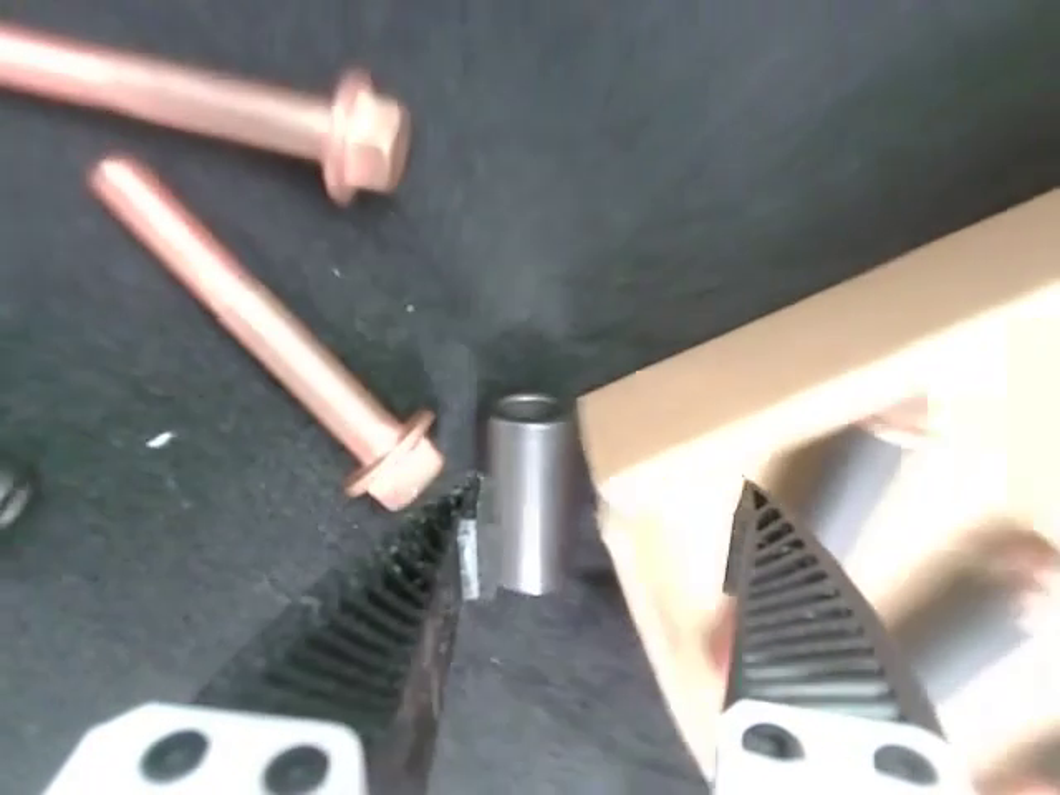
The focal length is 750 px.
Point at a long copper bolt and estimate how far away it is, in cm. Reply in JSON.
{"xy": [399, 456], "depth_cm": 14.0}
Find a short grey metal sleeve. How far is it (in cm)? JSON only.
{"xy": [532, 438], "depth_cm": 14.2}
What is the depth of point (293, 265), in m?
0.145
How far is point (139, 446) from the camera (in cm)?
15.7
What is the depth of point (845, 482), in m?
0.151
